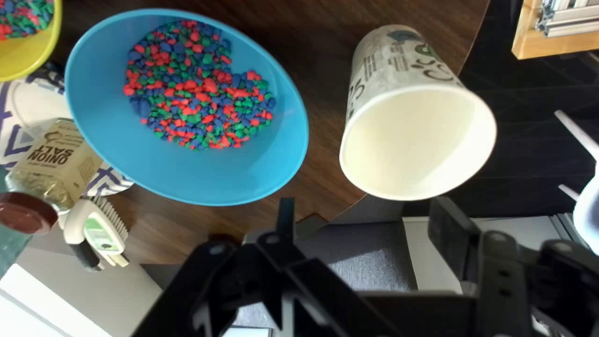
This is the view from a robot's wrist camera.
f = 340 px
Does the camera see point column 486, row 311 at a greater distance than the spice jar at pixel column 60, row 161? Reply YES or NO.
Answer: NO
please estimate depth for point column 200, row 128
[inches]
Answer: 12.5 inches.
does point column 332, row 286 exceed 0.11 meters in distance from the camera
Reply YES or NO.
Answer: NO
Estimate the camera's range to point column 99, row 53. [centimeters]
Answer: Looks like 23.6 centimeters.
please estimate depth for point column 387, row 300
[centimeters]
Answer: Depth: 9.2 centimeters.
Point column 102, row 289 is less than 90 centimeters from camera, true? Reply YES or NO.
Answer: NO
